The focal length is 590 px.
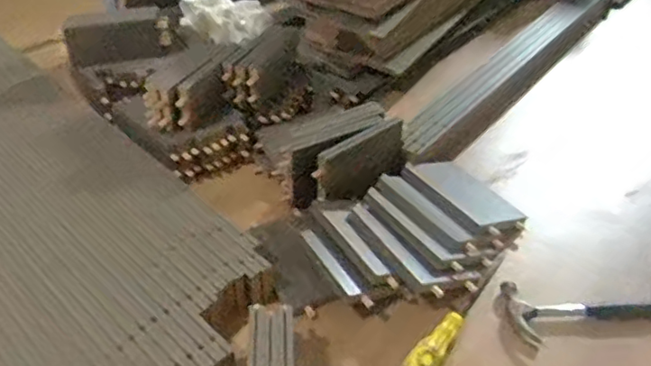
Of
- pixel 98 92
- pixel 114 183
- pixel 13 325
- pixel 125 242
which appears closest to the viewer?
pixel 13 325

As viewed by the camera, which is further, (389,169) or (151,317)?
(389,169)

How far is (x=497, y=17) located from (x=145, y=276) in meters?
1.211

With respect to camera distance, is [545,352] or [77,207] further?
[77,207]

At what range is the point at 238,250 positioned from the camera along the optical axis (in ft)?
2.360

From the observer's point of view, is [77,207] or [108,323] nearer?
[108,323]

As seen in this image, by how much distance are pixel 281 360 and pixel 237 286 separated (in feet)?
0.394

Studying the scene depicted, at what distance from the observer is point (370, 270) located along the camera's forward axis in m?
0.714

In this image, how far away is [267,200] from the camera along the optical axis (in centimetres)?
89.5

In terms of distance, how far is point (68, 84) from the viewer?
1.118 m

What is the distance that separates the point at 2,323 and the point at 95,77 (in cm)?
49.6

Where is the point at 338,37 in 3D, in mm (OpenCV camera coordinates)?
(23, -253, 1016)

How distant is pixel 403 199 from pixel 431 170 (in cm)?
9.5

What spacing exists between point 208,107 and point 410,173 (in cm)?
31.7

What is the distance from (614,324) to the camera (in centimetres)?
70.0

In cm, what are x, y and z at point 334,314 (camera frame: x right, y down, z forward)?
(1.0, 15.9, 71.8)

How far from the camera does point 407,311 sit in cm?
72.7

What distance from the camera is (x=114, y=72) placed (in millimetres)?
1003

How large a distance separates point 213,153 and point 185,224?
17.0 centimetres

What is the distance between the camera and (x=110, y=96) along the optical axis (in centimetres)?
100.5

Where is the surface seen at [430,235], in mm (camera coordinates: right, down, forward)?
(135, 68, 757)

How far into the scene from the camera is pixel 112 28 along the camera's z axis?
40.35 inches

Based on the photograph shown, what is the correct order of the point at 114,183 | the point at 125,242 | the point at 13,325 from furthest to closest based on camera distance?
1. the point at 114,183
2. the point at 125,242
3. the point at 13,325
